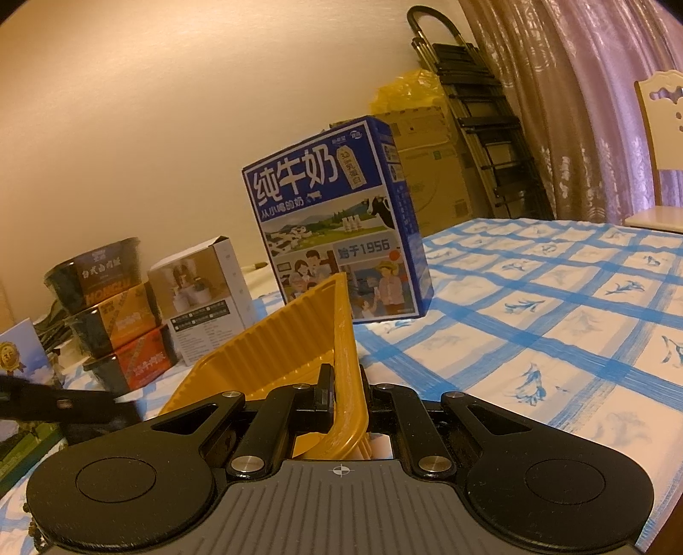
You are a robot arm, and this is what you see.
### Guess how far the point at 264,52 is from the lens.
Its depth is about 1107 mm.

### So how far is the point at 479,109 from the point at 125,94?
roughly 1716 mm

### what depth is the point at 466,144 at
I'd say 1309 mm.

